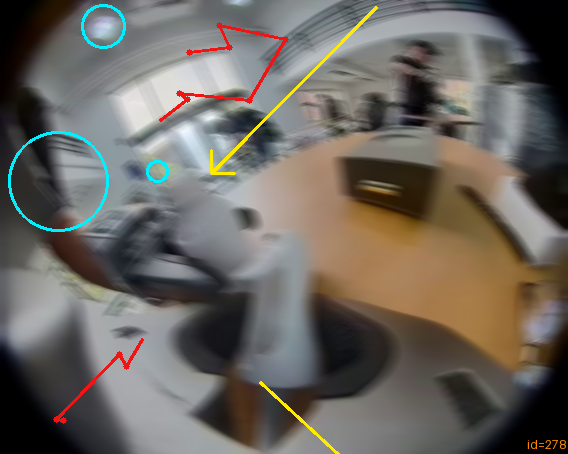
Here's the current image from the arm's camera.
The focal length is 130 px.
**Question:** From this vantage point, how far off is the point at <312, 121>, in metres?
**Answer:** 6.30 m.

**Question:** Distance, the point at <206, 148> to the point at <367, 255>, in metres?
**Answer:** 5.93 m.

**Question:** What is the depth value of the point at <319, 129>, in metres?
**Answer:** 2.27 m.

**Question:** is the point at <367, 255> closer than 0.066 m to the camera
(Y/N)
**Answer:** N.

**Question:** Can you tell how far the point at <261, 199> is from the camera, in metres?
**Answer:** 0.43 m.

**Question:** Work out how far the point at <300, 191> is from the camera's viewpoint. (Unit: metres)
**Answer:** 0.36 m.

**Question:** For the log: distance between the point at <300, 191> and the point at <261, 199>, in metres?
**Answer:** 0.14 m.

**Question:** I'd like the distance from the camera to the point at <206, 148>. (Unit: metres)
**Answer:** 4.26 m.

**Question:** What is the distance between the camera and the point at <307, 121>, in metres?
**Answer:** 5.95 m.

